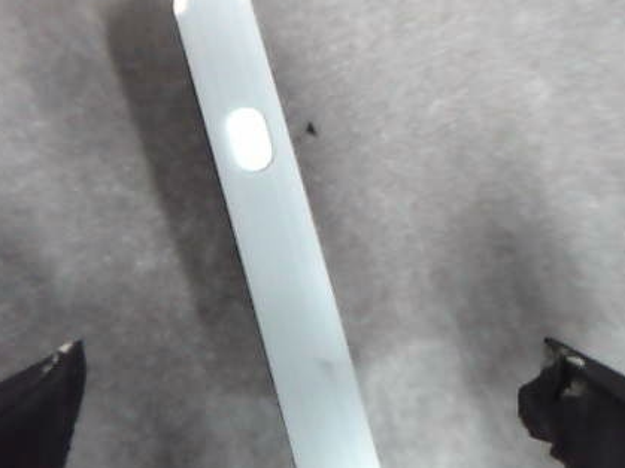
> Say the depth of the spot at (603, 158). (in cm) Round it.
19
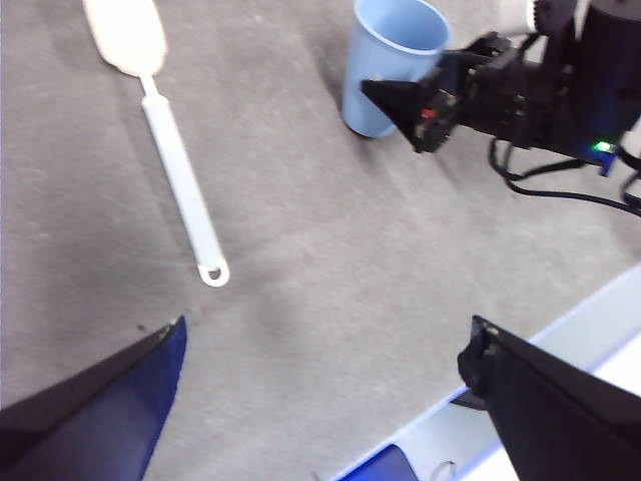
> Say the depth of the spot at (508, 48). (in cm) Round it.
35
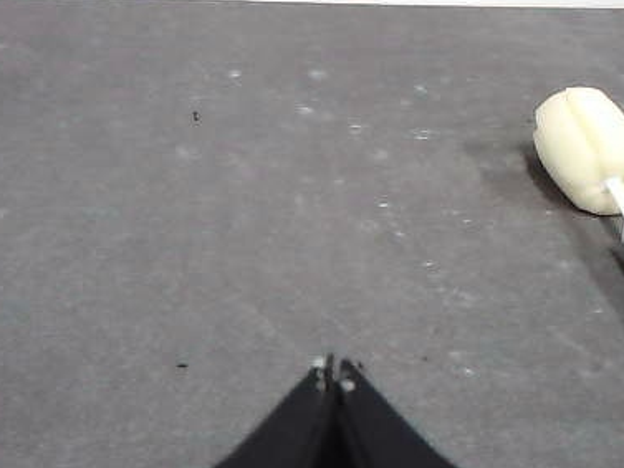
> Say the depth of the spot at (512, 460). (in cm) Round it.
27
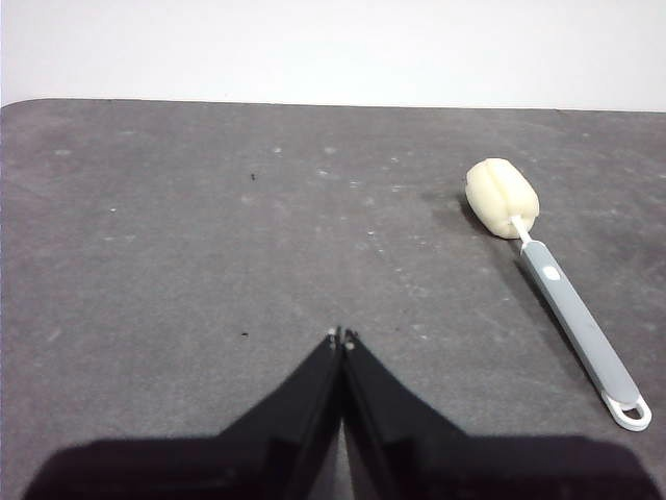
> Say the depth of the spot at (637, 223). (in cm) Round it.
47
